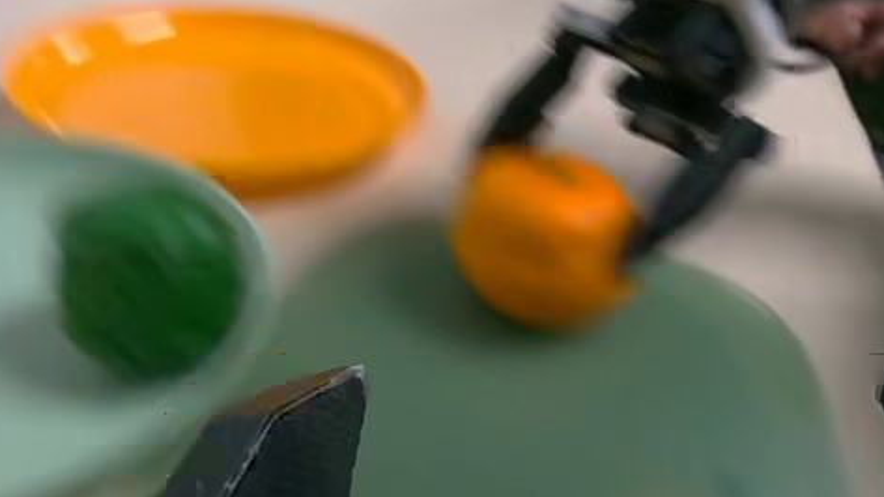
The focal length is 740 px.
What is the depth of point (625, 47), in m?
0.285
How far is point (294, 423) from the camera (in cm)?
7.8
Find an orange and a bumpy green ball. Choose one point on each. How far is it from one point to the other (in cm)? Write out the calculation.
Orange: pixel (544, 221), depth ≈ 25.0 cm
Bumpy green ball: pixel (150, 258), depth ≈ 20.9 cm
Gap in the image plane ≈ 11.4 cm
Depth gap = 25.0 − 20.9 = 4.1 cm
Straight-line distance = √(gap in the image plane² + depth gap²) = √(11.4² + 4.1²) = 12.1 cm
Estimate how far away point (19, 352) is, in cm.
23.0
